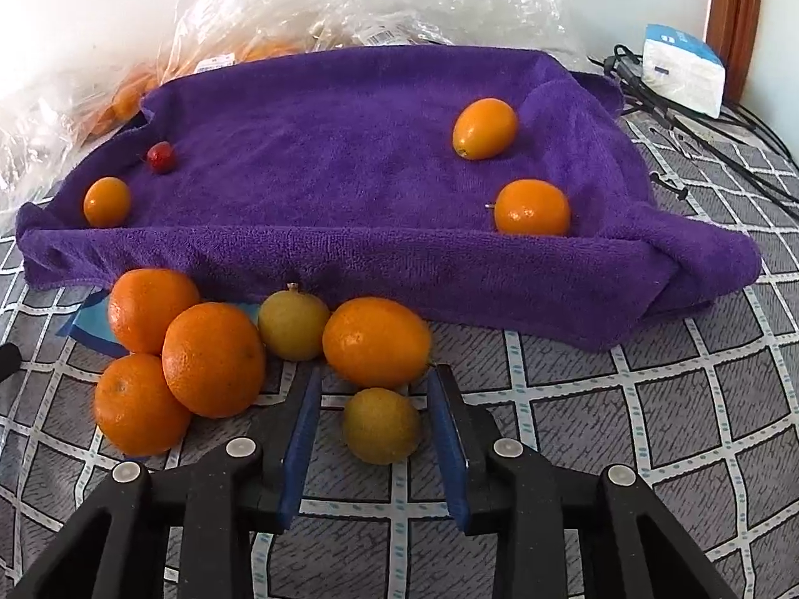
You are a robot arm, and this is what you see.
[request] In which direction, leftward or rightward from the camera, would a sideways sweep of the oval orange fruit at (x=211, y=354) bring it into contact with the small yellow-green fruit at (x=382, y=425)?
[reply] rightward
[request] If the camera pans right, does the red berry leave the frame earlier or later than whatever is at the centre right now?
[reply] earlier
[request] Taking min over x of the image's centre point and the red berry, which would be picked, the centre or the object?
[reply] the object
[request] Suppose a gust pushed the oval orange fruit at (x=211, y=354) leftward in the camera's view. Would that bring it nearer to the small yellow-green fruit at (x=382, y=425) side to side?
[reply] no
